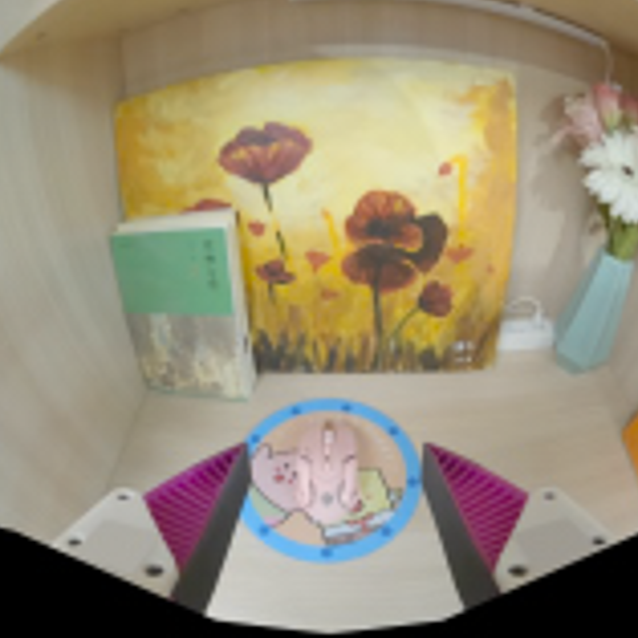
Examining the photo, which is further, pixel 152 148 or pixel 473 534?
pixel 152 148

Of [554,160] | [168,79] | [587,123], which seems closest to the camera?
[587,123]

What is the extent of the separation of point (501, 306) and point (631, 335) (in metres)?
0.246

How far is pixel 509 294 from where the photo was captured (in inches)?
20.19

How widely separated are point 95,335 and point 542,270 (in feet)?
2.120

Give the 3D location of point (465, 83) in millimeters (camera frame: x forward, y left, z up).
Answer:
(297, -156, 254)

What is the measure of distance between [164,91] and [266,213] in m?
0.209

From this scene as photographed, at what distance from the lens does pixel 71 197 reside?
1.017 feet

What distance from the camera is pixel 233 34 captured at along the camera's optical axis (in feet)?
1.039

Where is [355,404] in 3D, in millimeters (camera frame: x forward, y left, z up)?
(453, -47, -111)

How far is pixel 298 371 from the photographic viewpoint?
497 millimetres

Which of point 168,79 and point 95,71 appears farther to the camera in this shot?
point 168,79

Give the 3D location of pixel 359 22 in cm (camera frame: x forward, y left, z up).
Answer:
(30.0, -4.4, 34.3)

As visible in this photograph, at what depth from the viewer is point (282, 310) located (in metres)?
0.456

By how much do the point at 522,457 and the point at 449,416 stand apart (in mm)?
112

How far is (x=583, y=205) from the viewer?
15.99 inches

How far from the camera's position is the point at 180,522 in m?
0.089

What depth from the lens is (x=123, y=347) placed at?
1.430 ft

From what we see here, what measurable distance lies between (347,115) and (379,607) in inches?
19.77

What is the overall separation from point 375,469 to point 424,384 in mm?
147

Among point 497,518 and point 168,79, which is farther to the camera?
point 168,79

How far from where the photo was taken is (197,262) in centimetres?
39.0

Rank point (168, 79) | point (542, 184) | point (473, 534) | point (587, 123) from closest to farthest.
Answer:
point (473, 534) < point (587, 123) < point (168, 79) < point (542, 184)
